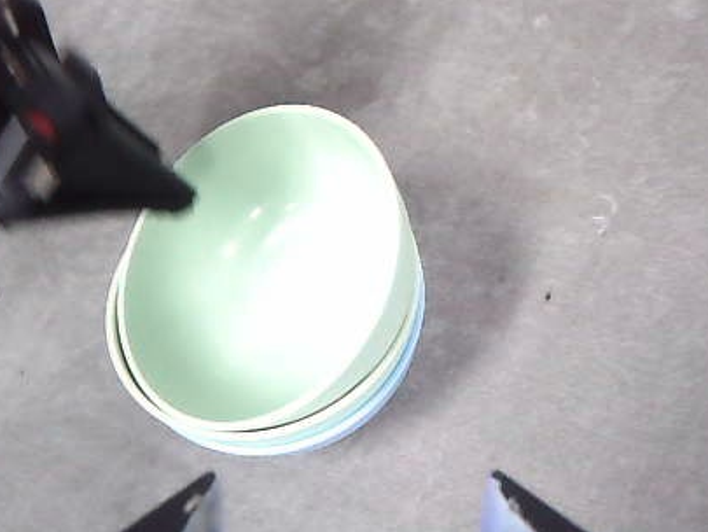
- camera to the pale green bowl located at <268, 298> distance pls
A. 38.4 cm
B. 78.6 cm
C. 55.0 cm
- A. 38.4 cm
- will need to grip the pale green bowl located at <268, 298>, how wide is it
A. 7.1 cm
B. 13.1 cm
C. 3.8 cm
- B. 13.1 cm
